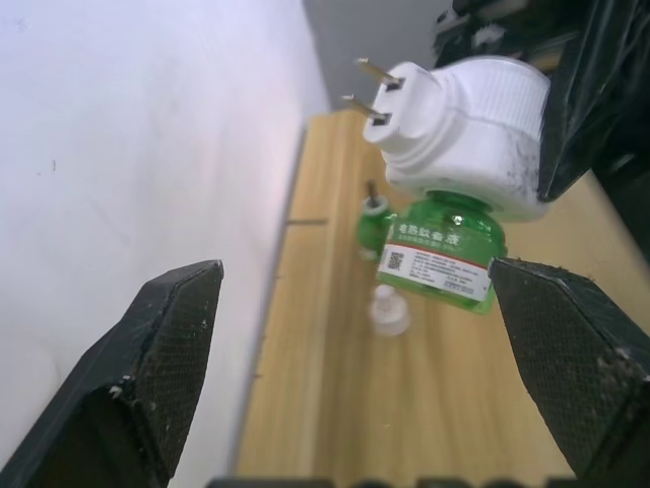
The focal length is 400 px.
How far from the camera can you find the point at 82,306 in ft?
0.588

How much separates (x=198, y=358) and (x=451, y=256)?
7.7 cm

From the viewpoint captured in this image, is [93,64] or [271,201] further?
[271,201]

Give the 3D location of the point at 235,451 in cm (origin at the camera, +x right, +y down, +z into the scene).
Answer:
(-6.2, 14.1, 26.9)

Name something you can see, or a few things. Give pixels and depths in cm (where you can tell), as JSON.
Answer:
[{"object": "labelled bottle", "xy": [442, 249], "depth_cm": 12.1}, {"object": "heater", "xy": [469, 131]}, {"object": "small clear cap", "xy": [388, 310]}]

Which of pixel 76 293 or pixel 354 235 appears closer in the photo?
pixel 76 293

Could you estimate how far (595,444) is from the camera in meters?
0.065

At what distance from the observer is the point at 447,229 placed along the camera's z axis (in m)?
0.122

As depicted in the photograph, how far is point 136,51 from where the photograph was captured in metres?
0.237

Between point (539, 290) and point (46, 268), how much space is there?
181 mm

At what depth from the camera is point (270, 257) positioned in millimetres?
381

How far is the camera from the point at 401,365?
0.277m

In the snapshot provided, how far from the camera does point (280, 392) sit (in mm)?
288

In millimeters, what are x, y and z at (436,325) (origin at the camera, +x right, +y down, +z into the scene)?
(80, 60, 291)

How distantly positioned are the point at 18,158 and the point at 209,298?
0.127m

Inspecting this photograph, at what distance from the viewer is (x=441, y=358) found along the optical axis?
0.896 ft

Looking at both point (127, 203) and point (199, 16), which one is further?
point (199, 16)

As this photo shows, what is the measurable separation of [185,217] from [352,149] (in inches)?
10.93
